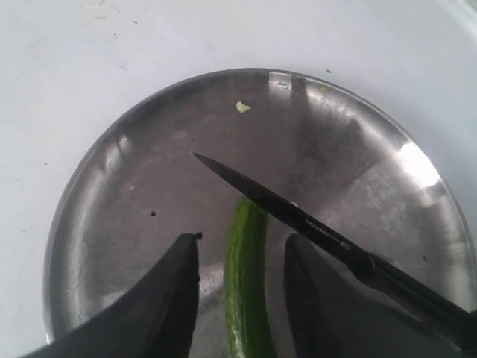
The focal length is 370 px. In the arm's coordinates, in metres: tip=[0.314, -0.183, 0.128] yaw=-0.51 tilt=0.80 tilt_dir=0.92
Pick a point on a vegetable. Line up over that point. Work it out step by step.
Vegetable: at (246, 291)
Where the gripper would land: (211, 292)
Offset right in the image ~ 0.017 m
Offset up in the image ~ -0.001 m
Image right, in the arm's axes = (cos(yaw), sin(yaw)) = (cos(-0.51), sin(-0.51)) = (0.873, -0.488)
Image up, in the arm's axes = (-sin(yaw), cos(yaw)) = (0.488, 0.873)
Move = offset right * image right + offset up * image up = 0.017 * (0.873, -0.488) + (-0.001) * (0.488, 0.873) = (0.014, -0.009) m
New position = tip + move = (0.314, -0.183) + (0.014, -0.009) = (0.328, -0.192) m
Length of the move = sqrt(0.014**2 + (-0.009)**2) = 0.017 m
Lined up before moving (within 0.02 m)? 0.017 < 0.02, so yes
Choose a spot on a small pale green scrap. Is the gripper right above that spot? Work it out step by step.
Small pale green scrap: at (242, 108)
Where the gripper would land: (211, 292)
Offset right in the image ~ 0.019 m
Offset up in the image ~ 0.131 m
Image right, in the arm's axes = (cos(yaw), sin(yaw)) = (cos(-0.51), sin(-0.51)) = (0.873, -0.488)
Image up, in the arm's axes = (-sin(yaw), cos(yaw)) = (0.488, 0.873)
Move = offset right * image right + offset up * image up = 0.019 * (0.873, -0.488) + 0.131 * (0.488, 0.873) = (0.081, 0.105) m
New position = tip + move = (0.314, -0.183) + (0.081, 0.105) = (0.395, -0.078) m
Length of the move = sqrt(0.081**2 + 0.105**2) = 0.133 m
Lined up (within 0.02 m)? 0.133 >= 0.02, so no
